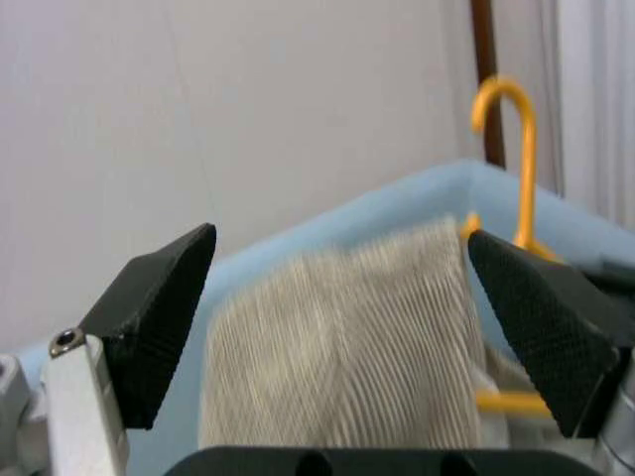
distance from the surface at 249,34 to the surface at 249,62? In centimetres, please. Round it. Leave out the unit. 4
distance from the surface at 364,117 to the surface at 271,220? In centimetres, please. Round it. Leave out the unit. 31
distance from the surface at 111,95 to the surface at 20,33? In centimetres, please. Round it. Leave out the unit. 15
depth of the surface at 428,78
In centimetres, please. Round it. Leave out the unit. 87
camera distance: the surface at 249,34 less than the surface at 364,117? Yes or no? yes
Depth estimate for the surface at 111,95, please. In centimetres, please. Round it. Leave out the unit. 62
